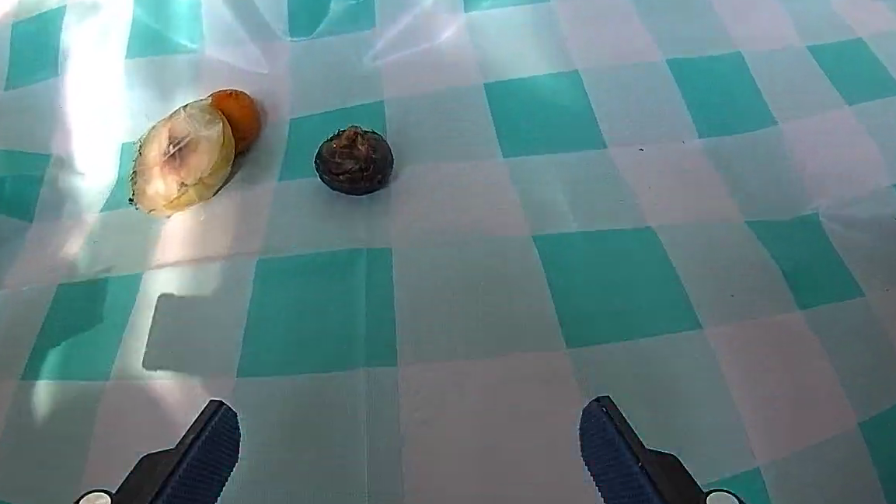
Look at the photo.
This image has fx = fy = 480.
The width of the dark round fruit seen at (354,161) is 34 mm.
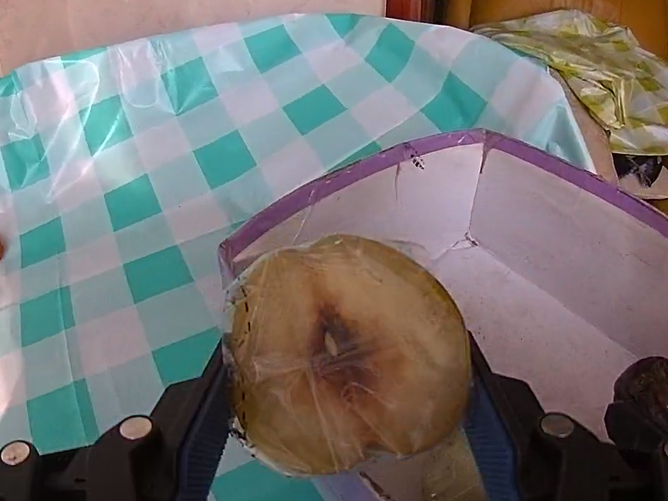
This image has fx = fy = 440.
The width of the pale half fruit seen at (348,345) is 57 mm.
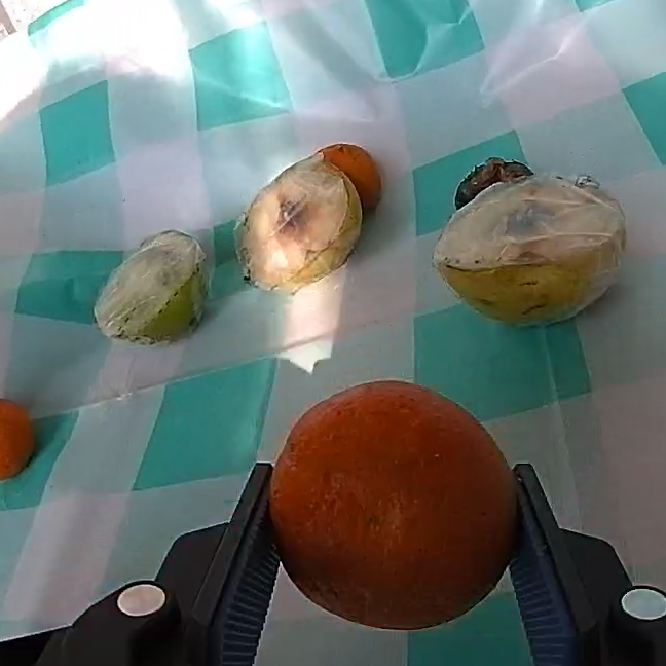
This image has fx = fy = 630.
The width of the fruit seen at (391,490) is 41 mm.
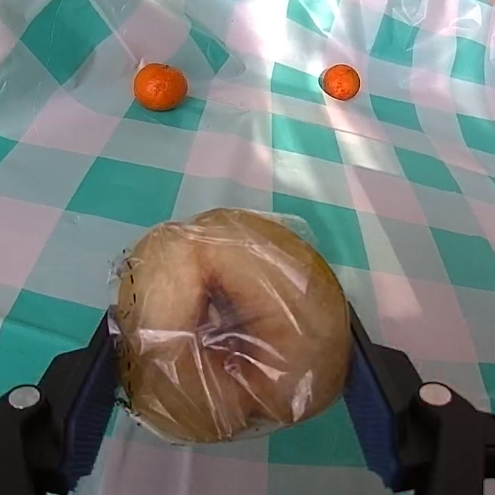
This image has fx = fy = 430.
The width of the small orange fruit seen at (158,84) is 42 mm.
